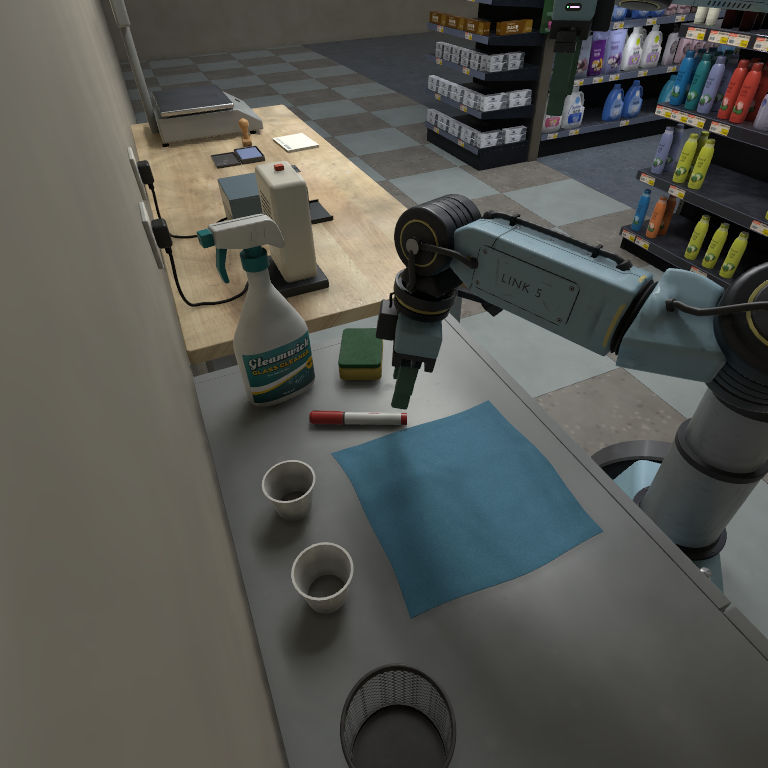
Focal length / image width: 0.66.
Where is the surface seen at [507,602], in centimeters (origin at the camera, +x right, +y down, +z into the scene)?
(12.6, 22.3, 52.5)

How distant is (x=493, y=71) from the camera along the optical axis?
3486 mm

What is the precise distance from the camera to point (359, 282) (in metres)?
1.006

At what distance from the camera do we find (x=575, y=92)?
3.853 meters

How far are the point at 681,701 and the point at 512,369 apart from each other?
5.755ft

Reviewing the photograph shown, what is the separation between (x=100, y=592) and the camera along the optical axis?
0.423ft

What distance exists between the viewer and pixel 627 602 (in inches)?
20.54

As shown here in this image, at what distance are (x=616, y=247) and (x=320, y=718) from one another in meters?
3.032

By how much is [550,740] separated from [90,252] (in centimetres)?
50.1

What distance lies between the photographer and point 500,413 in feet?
2.379

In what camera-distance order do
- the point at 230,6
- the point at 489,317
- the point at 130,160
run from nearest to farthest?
1. the point at 130,160
2. the point at 489,317
3. the point at 230,6

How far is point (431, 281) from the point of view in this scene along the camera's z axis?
519mm

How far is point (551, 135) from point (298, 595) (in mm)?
4250

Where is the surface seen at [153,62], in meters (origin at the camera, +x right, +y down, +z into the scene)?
(-3.387, -4.725, 7.557)

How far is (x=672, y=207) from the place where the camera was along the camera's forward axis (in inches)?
103.37

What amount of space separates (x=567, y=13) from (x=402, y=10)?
995.6 cm

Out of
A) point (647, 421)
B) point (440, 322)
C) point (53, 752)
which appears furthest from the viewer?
point (647, 421)

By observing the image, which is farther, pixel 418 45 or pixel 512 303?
pixel 418 45

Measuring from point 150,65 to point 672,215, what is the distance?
7618 mm

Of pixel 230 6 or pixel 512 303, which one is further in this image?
pixel 230 6

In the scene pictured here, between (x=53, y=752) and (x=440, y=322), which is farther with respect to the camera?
(x=440, y=322)

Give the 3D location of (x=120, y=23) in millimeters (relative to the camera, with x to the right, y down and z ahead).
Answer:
(-763, -1044, 1489)

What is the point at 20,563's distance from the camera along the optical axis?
9.4 cm
